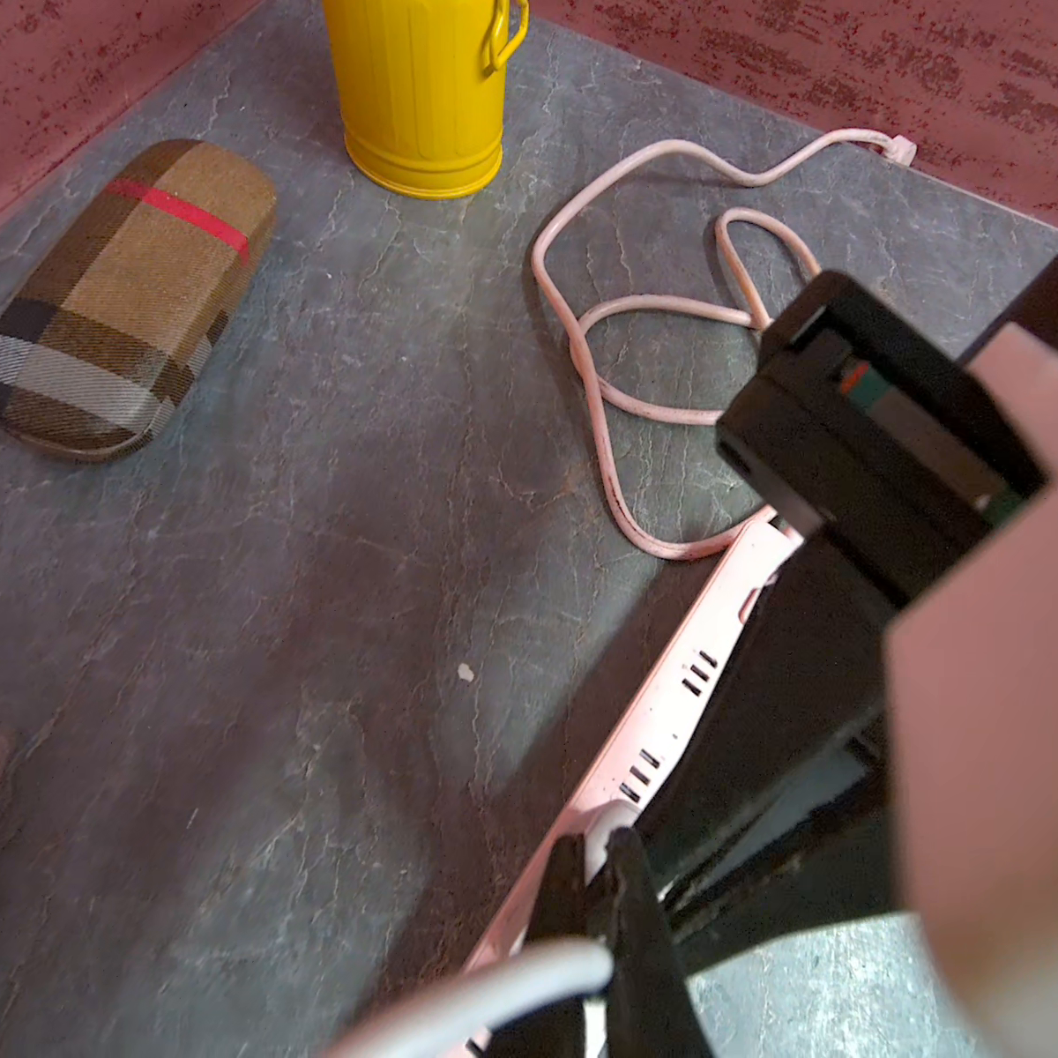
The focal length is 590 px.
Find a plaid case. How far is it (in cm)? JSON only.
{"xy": [85, 365], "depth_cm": 22.6}
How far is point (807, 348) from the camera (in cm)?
8.6
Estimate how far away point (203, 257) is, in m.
0.259
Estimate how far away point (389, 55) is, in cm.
28.5
